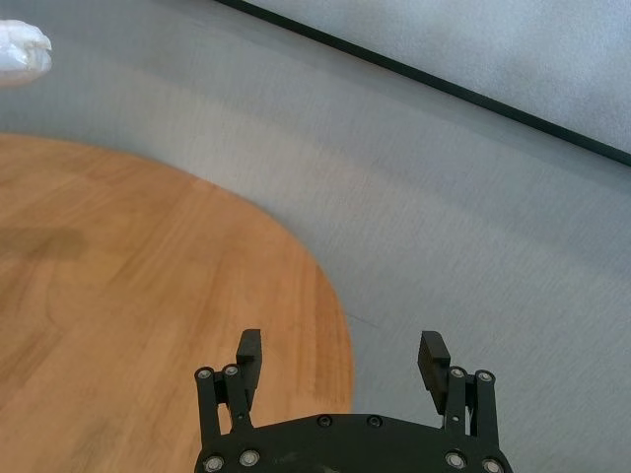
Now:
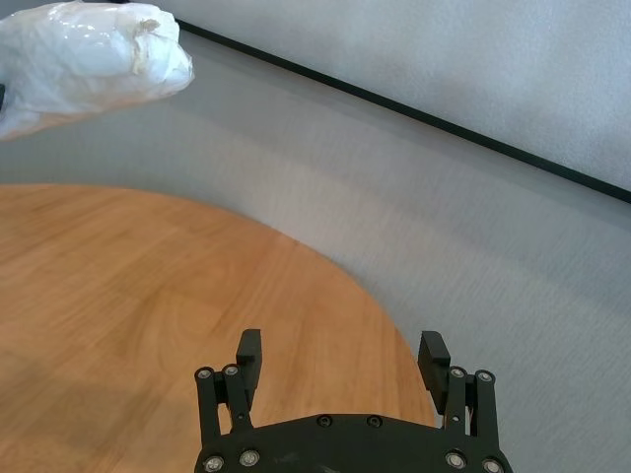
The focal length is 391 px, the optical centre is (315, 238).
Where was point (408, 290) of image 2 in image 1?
[332, 228]
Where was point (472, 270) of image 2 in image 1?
[392, 204]
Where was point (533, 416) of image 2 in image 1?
[452, 339]
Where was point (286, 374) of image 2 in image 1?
[196, 317]
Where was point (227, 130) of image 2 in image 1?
[126, 64]
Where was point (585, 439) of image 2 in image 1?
[495, 353]
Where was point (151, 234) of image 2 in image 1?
[41, 182]
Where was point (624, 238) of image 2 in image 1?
[528, 164]
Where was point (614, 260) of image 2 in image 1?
[520, 186]
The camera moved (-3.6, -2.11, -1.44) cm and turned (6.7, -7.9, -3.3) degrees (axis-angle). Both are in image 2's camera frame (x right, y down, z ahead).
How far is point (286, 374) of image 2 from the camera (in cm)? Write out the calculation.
In image 1: (196, 317)
Lens distortion: small
Without the rotation = (196, 317) rotated by (-6.7, 7.9, 3.3) degrees = (245, 357)
Shift in x = 245 - 286 = -41 px
Pixels from centre = 245 - 315 = -70 px
Depth = (focal length × move right - pixels from centre × move ahead) / shift = (391 × (-3.6) - (-70) × (-1.44)) / (-41) = (-1407.6 - 100.8) / (-41) = -1508.4 / (-41) = 36.8 cm
